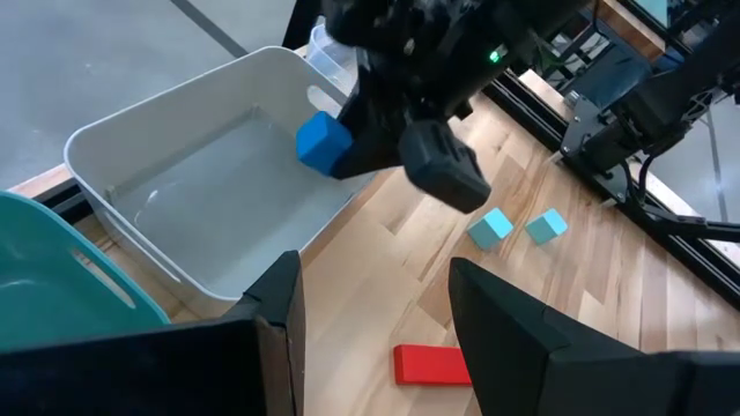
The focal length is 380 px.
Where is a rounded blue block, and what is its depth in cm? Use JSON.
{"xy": [325, 136], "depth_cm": 24.1}
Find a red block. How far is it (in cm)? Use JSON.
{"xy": [430, 365], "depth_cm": 29.9}
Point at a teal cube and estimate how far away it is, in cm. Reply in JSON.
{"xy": [491, 229], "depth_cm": 38.9}
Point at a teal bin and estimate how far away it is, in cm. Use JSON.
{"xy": [63, 306], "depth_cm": 22.5}
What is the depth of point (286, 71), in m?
0.323
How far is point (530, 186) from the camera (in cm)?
50.5
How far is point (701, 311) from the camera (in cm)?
53.2
